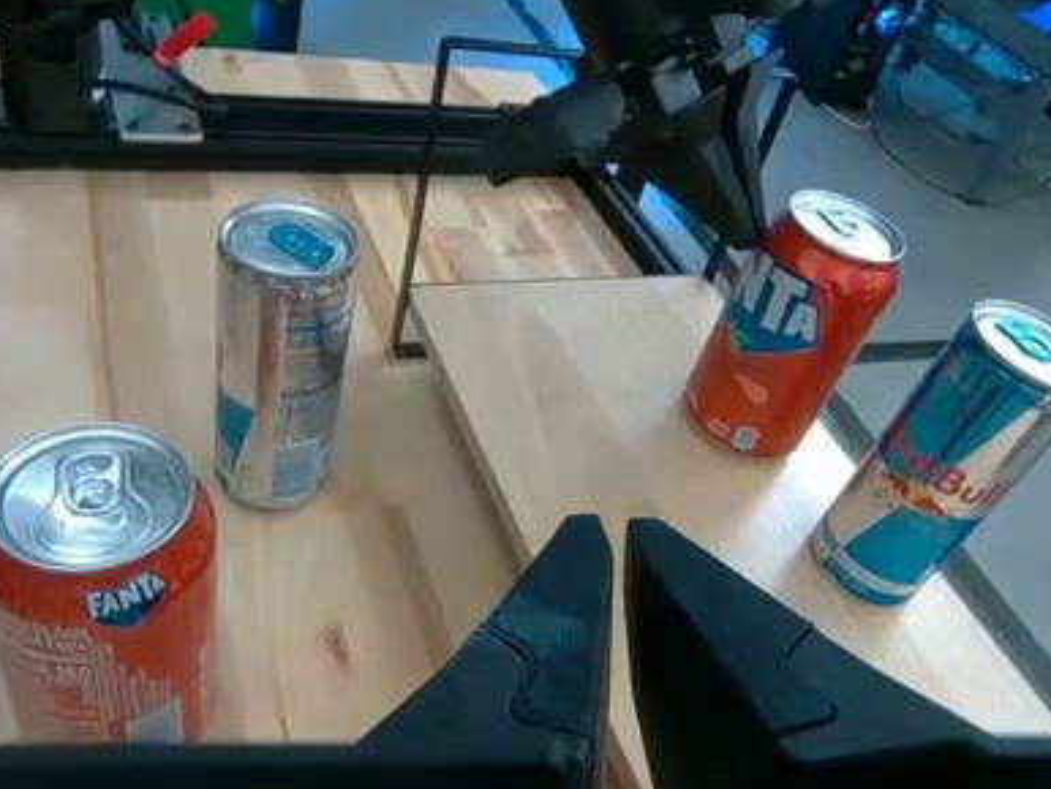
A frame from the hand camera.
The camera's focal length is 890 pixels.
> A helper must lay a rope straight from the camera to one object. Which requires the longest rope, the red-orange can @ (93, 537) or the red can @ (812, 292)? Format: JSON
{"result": "the red can"}
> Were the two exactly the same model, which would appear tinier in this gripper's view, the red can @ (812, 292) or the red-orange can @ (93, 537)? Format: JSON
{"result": "the red can"}
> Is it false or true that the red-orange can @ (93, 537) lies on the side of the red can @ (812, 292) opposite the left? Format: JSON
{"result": "false"}
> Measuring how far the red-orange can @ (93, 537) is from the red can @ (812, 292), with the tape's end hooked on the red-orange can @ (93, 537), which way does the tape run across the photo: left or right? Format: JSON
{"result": "right"}
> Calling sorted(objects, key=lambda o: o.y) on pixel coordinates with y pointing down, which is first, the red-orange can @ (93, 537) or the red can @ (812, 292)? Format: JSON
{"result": "the red can"}
